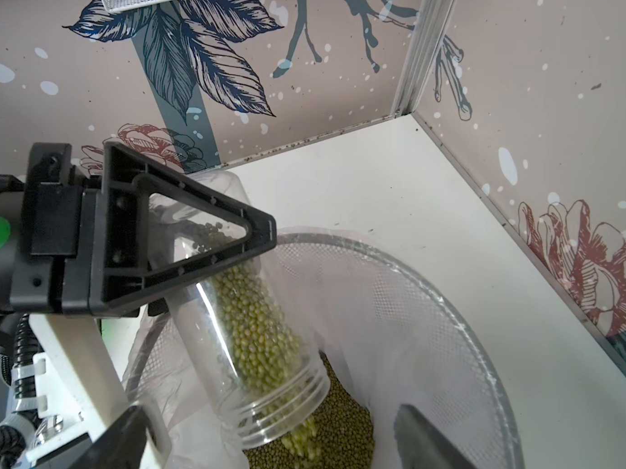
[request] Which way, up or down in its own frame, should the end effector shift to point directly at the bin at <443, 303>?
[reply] You'd move down.
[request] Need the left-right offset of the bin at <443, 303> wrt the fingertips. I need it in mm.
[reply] Best guess: 118 mm to the right.
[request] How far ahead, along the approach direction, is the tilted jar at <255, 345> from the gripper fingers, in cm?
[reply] Roughly 4.9 cm.
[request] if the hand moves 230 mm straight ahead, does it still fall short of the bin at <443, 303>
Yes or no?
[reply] No
